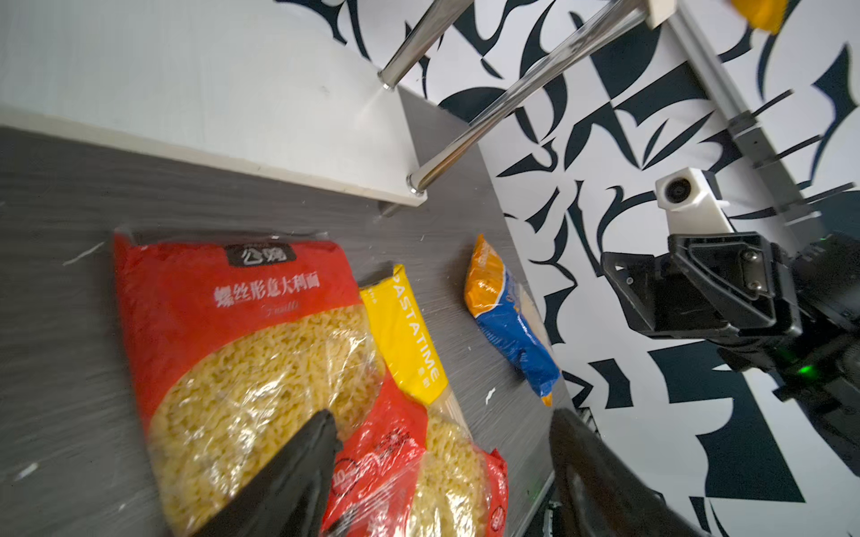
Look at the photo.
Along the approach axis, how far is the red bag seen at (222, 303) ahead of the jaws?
Roughly 109 mm.
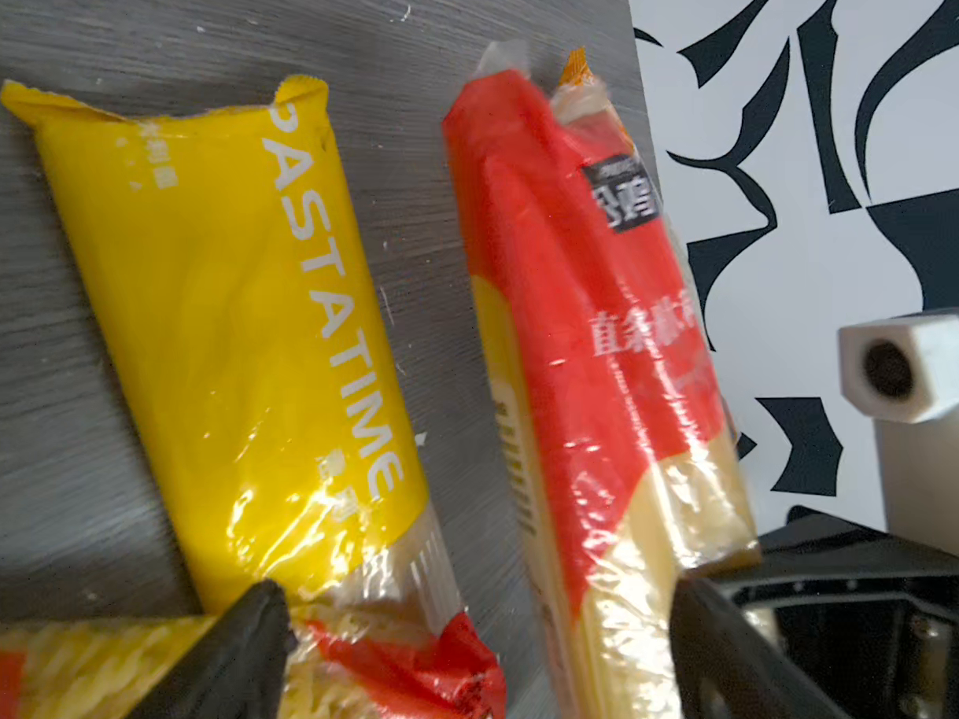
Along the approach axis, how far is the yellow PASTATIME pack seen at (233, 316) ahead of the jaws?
Roughly 74 mm.
